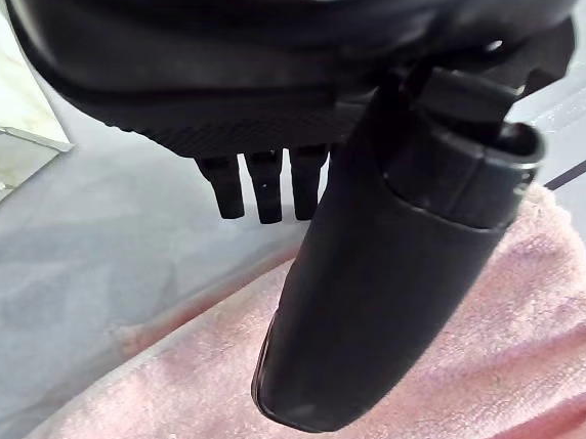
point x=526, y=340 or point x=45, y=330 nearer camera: point x=526, y=340
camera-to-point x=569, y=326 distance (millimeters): 127
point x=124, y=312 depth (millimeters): 248
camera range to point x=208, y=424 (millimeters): 165
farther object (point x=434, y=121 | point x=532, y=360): point x=532, y=360
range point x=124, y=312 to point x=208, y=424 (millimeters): 127
